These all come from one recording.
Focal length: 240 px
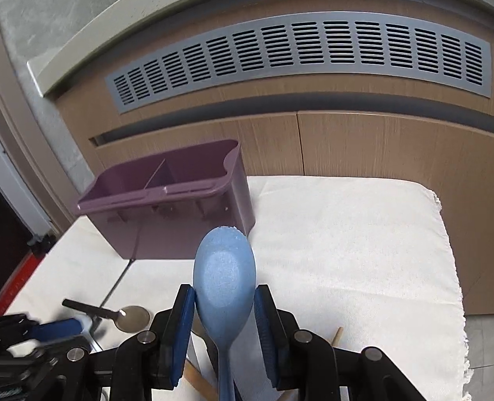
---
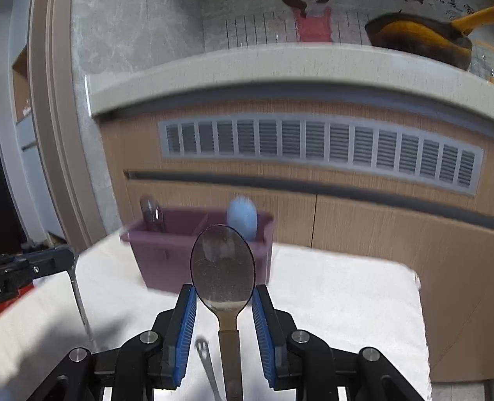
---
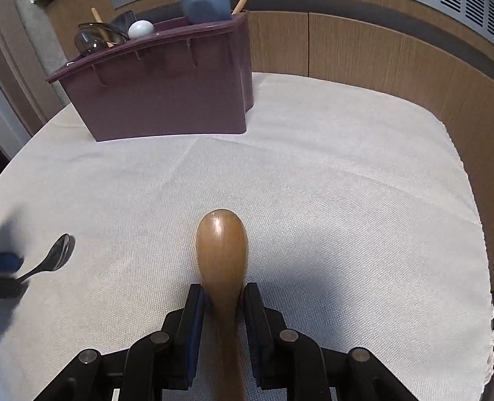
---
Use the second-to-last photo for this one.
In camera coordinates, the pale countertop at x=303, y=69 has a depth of 292 mm.
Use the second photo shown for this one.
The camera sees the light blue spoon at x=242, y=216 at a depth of 237 mm.
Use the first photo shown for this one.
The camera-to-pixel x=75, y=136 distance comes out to 448 mm.
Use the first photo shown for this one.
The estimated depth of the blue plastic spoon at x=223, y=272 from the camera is 116 mm.
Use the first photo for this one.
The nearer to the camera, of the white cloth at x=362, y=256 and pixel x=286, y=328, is pixel x=286, y=328.
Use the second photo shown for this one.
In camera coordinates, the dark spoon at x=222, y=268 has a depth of 117 mm.
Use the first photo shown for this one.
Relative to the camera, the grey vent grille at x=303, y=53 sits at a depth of 245 mm.
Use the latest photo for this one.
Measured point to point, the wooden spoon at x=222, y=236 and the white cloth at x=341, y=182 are 104 mm apart.
